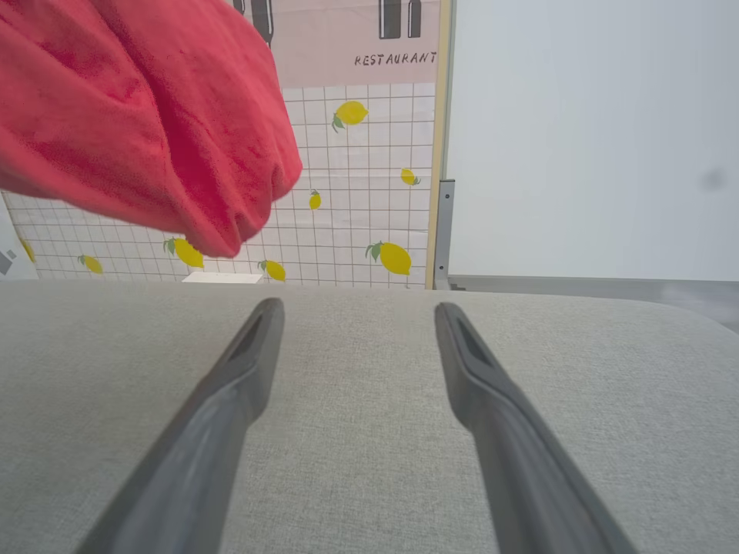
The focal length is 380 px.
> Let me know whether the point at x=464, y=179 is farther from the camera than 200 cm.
Nope.
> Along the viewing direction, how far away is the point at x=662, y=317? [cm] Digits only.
43.8
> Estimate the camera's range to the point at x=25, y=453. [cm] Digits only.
25.5
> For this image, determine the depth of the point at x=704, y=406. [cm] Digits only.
30.8
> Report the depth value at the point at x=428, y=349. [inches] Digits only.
14.4
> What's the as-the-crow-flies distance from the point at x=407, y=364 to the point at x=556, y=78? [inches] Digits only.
33.9
